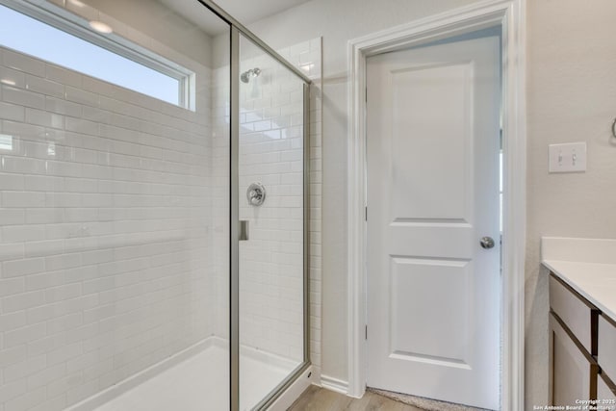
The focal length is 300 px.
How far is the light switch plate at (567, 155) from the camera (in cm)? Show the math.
Edges: (548, 157), (586, 157)
Physical span: about 16.6 cm
Span in the image = 586 - 548 = 38 px
Distance = focal length * physical span / span in the image = 300 * 16.6 / 38 = 131.1 cm
